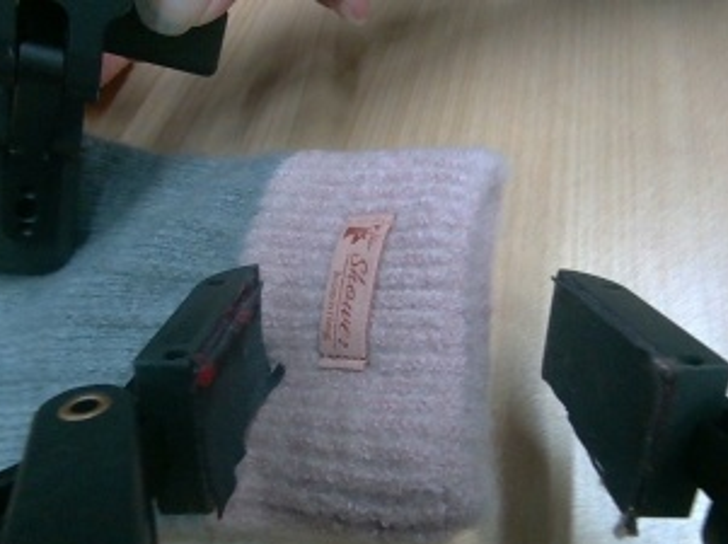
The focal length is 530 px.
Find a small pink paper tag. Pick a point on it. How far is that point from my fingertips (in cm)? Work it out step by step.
Where the fingertips would meet: at (402, 325), depth: about 11.4 cm
Small pink paper tag: at (359, 245), depth: about 10.4 cm
Forward = object depth - fingertip depth = 10.4 - 11.4 = -1.0 cm
Right of the fingertips: about -0.9 cm
Down from the fingertips: about -1.6 cm
Total distance = sqrt(forward^2 + right^2 + down^2) = sqrt((-1.0)^2 + (-0.9)^2 + (-1.6)^2) = 2.1 cm
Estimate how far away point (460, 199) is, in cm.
10.6
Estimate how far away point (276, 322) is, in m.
0.102
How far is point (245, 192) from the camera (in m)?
0.137
